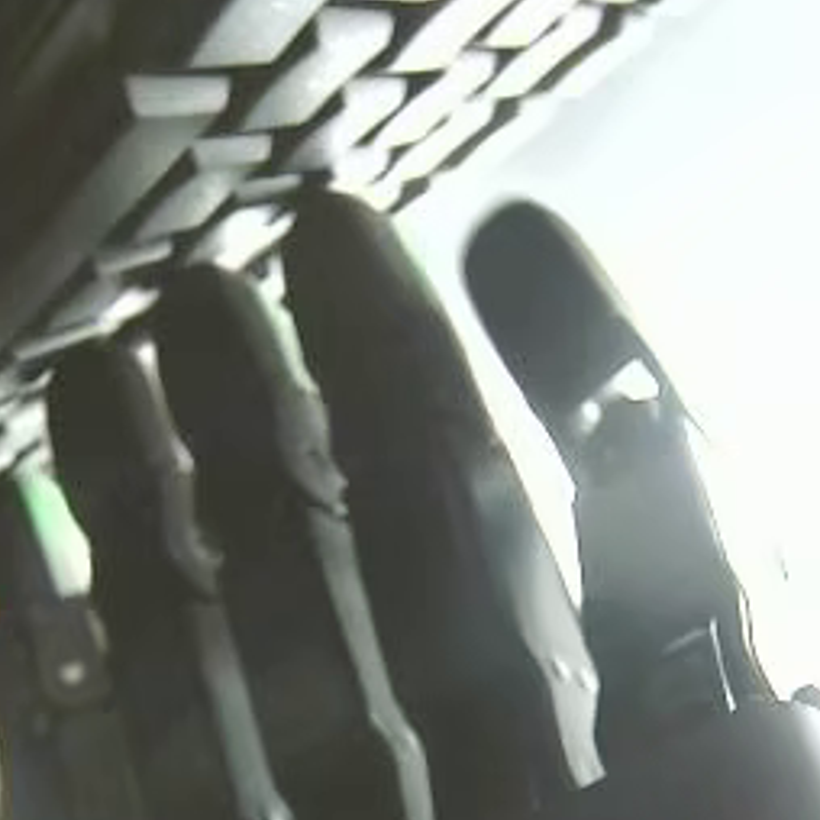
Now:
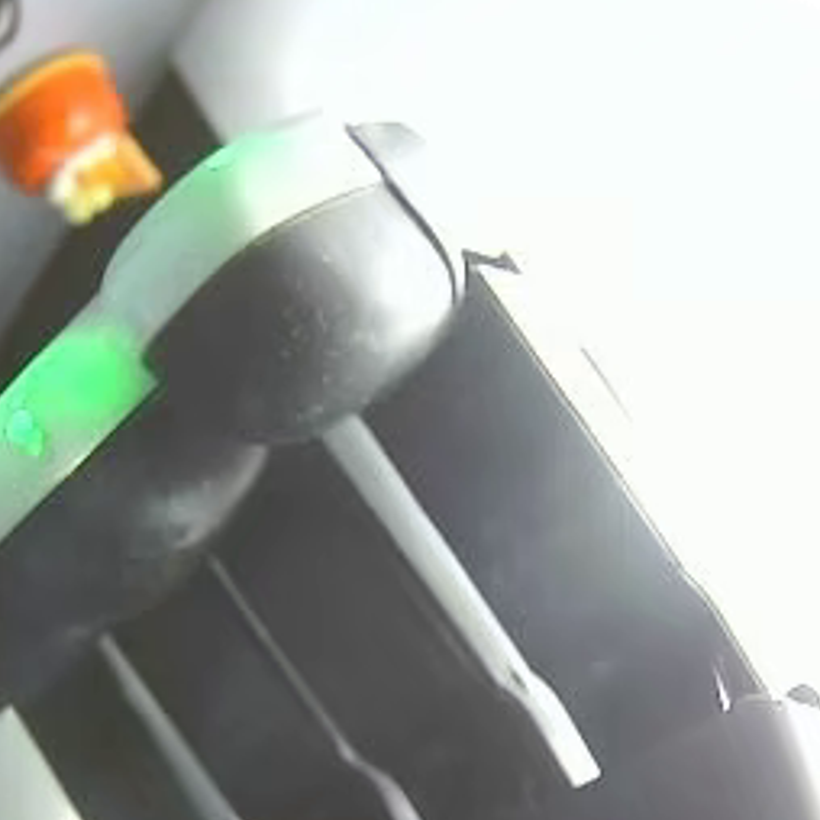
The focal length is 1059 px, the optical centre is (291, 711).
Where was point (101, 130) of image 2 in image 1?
out of view
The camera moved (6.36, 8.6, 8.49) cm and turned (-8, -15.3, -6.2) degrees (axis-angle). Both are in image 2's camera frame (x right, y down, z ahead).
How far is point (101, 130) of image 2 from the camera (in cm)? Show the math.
Match in image 1: out of view, so can't triangulate
Estimated depth ≈ 39.7 cm
